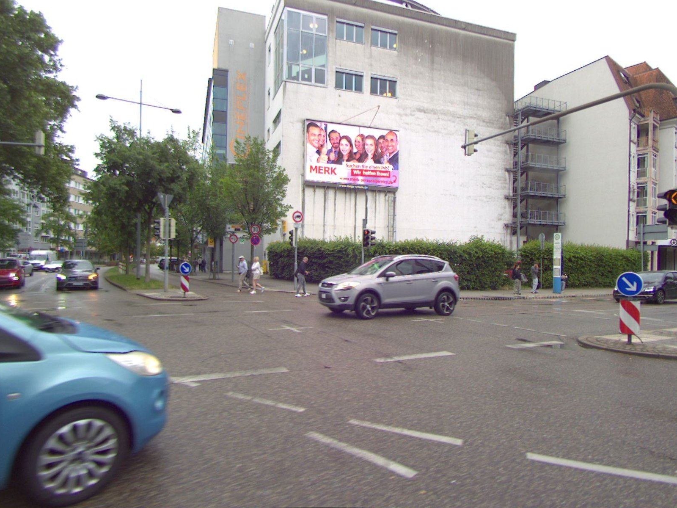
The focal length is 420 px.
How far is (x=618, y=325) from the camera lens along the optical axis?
783cm

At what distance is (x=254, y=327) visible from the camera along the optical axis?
28.4 feet

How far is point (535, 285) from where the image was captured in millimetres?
24338

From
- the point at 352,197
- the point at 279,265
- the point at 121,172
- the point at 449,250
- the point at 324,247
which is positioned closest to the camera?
the point at 121,172

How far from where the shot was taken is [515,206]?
45.2 meters

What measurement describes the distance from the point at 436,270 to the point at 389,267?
178 centimetres

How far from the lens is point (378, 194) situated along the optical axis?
40543mm

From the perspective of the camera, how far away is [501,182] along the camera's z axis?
45.6 m

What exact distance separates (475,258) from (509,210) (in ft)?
80.3

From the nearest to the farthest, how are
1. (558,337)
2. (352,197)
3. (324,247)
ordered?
(558,337) → (324,247) → (352,197)

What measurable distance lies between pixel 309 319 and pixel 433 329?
297cm

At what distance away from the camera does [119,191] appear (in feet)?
61.9

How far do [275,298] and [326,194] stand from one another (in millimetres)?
24233

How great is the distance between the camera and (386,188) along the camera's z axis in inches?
1604

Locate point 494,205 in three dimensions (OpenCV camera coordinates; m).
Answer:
(16.69, -5.03, 45.31)

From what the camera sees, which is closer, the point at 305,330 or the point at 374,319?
the point at 305,330

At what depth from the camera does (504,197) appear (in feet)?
150

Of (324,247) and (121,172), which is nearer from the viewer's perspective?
(121,172)

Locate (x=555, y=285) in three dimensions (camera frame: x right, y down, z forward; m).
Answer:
(12.68, 1.80, 24.76)

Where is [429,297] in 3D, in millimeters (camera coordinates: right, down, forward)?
(2604, 1211, 12007)

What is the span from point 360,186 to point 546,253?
690 inches

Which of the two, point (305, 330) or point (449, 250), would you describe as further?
point (449, 250)

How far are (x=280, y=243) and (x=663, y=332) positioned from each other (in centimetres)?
2488
